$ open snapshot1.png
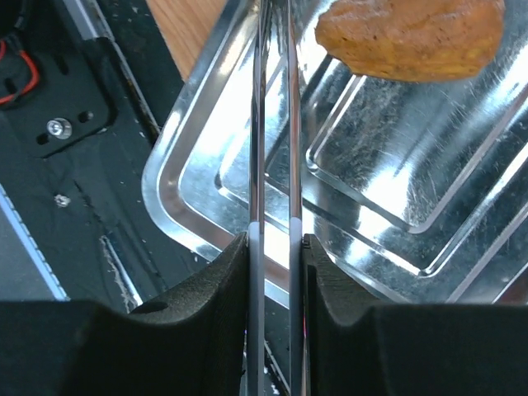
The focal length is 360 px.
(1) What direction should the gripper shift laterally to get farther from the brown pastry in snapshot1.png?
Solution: left
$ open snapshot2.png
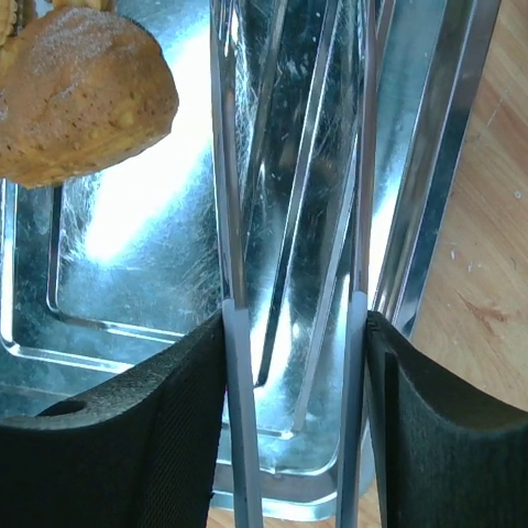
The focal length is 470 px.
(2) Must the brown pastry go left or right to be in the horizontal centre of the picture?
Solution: right
